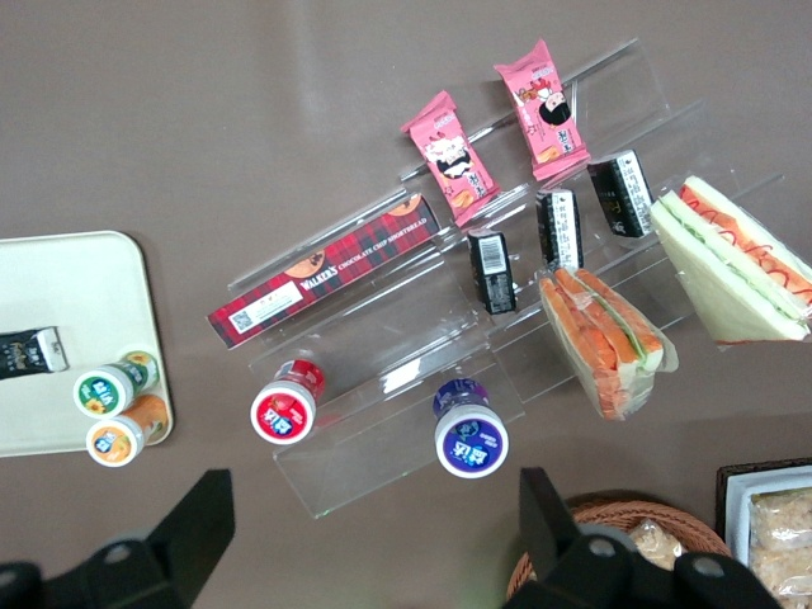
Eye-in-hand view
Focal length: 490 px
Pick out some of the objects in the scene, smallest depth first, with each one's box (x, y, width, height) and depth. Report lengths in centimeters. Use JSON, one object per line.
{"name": "wrapped sandwich", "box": [540, 269, 138, 151], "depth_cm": 34.5}
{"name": "wrapped sandwich", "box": [651, 176, 161, 168], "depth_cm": 35.3}
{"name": "black wrapped snack", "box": [587, 150, 65, 87], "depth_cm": 41.7}
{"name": "black wrapped snack", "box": [537, 189, 47, 83], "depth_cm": 42.2}
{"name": "black wrapped snack", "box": [468, 230, 48, 85], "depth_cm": 42.8}
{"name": "red plaid cookie box", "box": [208, 194, 231, 155], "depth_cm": 45.4}
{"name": "pink snack packet", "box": [401, 91, 99, 136], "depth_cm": 48.0}
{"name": "pink snack packet", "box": [494, 41, 96, 140], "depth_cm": 48.6}
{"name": "black wrapped snack", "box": [0, 326, 67, 53], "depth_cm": 55.6}
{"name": "white tray", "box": [0, 231, 174, 226], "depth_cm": 57.0}
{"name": "clear plastic display stand", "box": [230, 41, 510, 477], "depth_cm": 58.7}
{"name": "brown wicker basket", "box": [508, 500, 223, 99], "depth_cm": 60.0}
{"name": "clear plastic food package", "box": [749, 488, 63, 121], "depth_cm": 60.2}
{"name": "white tray", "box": [724, 466, 88, 100], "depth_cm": 60.9}

